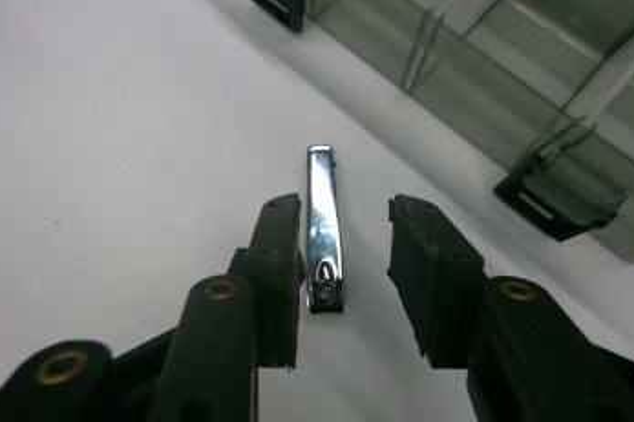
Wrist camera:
Input: Measure longest side of the small chrome nail clipper.
Output: 5.6 cm
